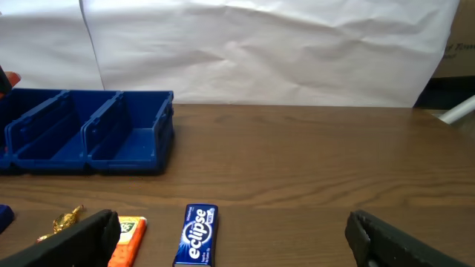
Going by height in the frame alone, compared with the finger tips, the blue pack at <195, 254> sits lower.
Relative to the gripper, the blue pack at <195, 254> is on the left.
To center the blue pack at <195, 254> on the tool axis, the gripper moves 0.042 m to the left and 0.145 m down.
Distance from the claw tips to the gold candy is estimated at 0.281 m.
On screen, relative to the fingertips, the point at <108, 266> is lower.
